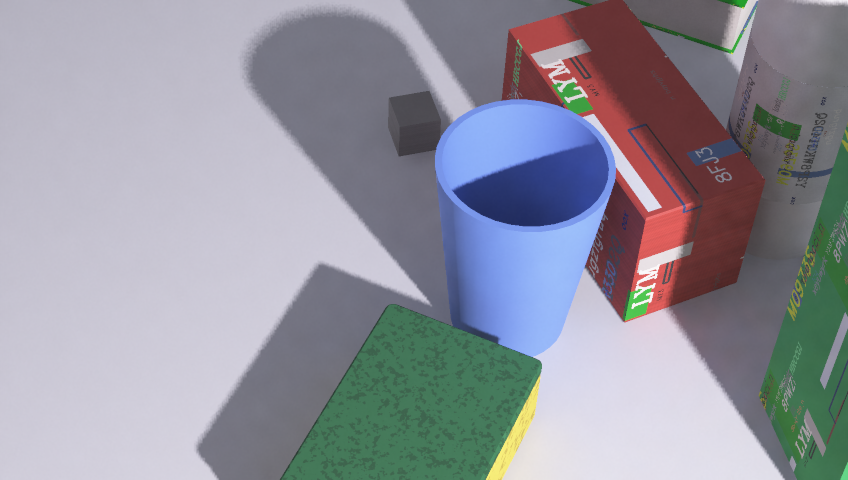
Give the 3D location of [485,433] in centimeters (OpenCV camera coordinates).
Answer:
(2.5, 7.9, 67.8)

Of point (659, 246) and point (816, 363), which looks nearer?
point (816, 363)

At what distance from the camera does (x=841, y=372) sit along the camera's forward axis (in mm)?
652

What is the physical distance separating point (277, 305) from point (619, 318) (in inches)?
6.24

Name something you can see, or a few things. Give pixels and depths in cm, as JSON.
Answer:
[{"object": "box", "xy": [659, 152], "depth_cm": 73.8}, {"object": "cube", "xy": [414, 123], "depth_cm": 81.7}]

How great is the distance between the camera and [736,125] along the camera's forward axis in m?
0.759

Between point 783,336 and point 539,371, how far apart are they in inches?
4.12

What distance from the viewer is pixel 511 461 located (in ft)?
2.350

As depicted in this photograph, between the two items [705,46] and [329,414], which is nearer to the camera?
[329,414]

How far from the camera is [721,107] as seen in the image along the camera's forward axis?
2.829 ft

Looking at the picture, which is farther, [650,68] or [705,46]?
[705,46]

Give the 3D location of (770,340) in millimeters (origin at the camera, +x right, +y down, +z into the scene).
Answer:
(160, 46, 764)

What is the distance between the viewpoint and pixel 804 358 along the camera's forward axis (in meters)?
0.685

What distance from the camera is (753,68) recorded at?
0.729 metres

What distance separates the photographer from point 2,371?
2.420 ft

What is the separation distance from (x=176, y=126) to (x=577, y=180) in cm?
22.6

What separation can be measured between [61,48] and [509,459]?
0.342 meters

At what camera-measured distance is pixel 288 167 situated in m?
0.824
